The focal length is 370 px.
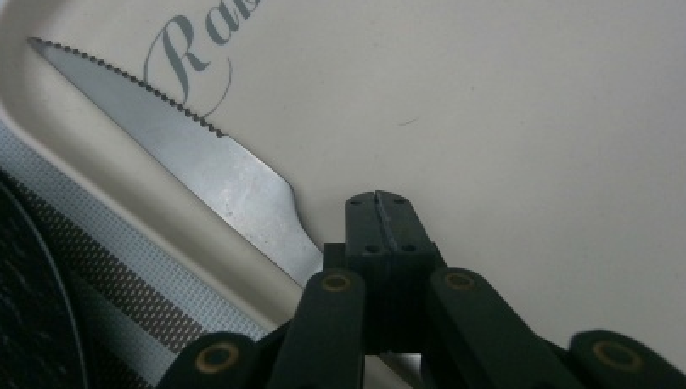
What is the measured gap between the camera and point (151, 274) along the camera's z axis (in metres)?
0.115

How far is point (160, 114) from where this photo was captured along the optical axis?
0.392ft

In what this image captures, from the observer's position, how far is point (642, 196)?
115 millimetres

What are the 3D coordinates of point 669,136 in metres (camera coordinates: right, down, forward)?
(0.106, -0.019, 0.118)

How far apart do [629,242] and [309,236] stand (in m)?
0.099

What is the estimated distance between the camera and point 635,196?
11.5 centimetres

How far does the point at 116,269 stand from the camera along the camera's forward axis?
115 mm

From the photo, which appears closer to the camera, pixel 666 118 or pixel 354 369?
pixel 354 369

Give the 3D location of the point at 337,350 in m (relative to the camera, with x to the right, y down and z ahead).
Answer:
(-0.001, 0.023, 0.054)

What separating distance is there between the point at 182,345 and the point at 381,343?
0.067 meters

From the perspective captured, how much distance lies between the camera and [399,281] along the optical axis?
76 mm

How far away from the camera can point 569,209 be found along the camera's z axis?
0.377 ft

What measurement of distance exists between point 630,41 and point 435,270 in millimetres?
112

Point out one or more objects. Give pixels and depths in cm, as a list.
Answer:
- serrated steel knife (196,155): 11.7 cm

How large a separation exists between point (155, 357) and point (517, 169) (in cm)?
12.7

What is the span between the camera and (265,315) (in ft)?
0.358
